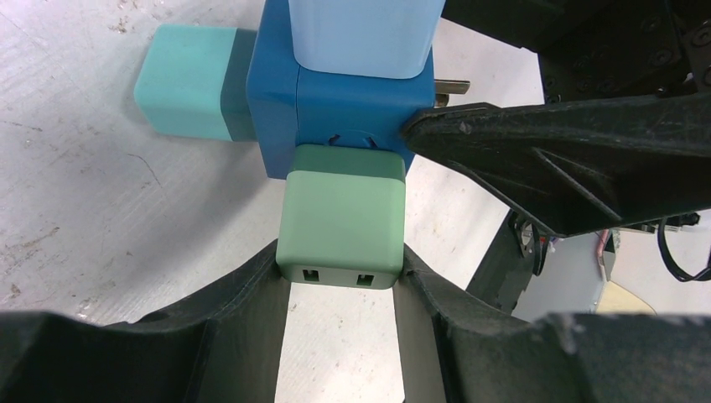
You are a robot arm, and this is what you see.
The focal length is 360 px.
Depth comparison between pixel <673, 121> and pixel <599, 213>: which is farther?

pixel <599, 213>

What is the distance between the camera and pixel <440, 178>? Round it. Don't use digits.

thirteen inches

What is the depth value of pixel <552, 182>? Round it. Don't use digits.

five inches

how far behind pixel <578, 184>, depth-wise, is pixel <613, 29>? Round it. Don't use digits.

one inch

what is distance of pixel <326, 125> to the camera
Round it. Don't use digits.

five inches

